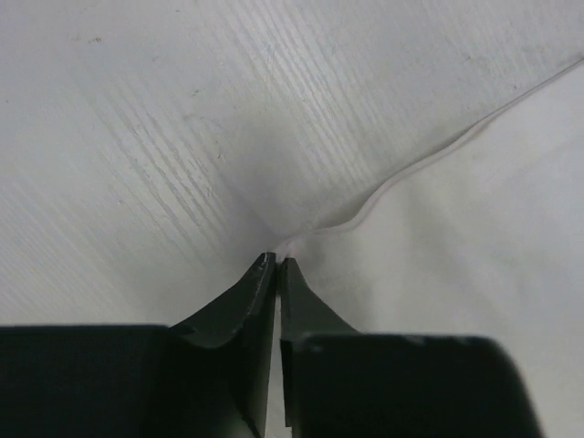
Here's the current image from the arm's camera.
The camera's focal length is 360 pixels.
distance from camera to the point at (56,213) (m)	0.142
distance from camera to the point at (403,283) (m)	0.158
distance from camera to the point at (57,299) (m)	0.152
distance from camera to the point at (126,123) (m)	0.135
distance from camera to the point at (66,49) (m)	0.127
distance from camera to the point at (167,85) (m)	0.132
